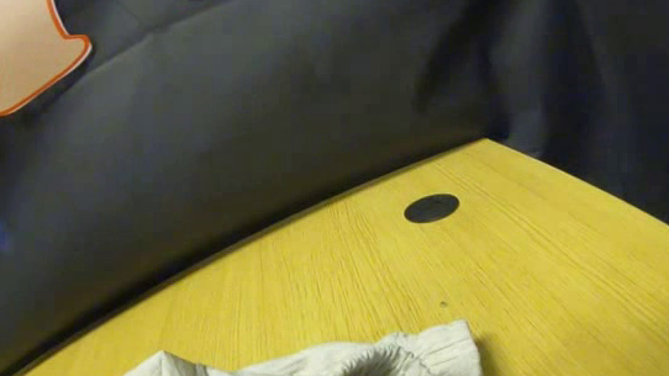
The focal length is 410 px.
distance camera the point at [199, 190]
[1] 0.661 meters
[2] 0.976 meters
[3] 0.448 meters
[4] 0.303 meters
[3]
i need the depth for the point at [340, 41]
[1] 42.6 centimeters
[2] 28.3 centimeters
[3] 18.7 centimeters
[1]
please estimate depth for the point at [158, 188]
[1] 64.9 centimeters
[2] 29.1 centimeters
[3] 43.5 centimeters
[3]
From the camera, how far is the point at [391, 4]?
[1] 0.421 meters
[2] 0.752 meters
[1]
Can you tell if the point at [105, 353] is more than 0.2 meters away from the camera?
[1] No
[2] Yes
[2]
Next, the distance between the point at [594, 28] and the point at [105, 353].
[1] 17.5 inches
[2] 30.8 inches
[2]
